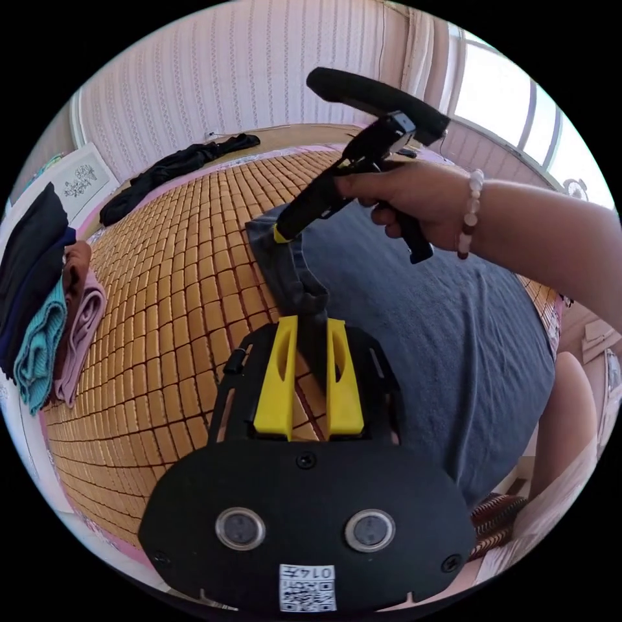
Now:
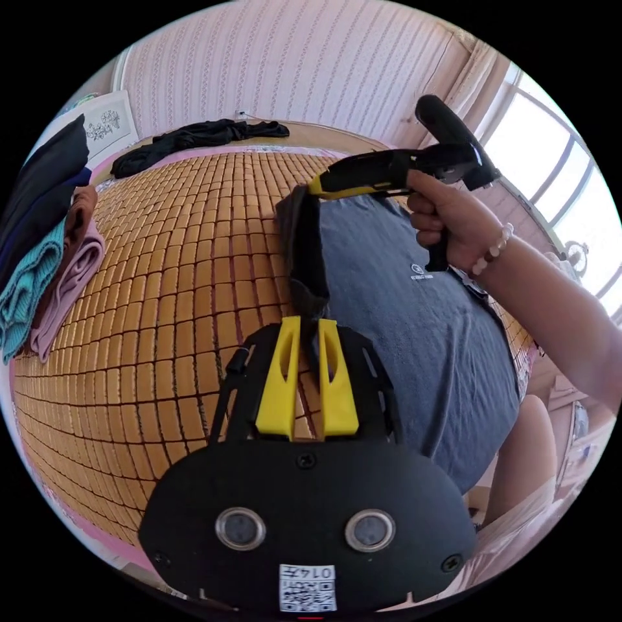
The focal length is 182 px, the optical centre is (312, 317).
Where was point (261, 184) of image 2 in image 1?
[237, 197]
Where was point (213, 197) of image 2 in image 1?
[193, 222]
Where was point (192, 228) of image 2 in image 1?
[178, 256]
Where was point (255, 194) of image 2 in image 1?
[232, 208]
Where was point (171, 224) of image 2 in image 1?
[159, 257]
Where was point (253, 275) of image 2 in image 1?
[238, 287]
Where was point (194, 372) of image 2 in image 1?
[196, 393]
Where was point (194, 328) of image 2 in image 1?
[191, 351]
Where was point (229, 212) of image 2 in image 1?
[210, 232]
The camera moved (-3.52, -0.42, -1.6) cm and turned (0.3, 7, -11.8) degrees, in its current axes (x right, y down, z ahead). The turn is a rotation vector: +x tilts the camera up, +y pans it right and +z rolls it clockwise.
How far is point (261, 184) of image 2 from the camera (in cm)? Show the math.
In image 1: (237, 197)
Lens distortion: too large to triangulate
Depth ≈ 34.3 cm
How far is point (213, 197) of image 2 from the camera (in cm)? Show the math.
In image 1: (193, 222)
Lens distortion: too large to triangulate
Depth ≈ 29.0 cm
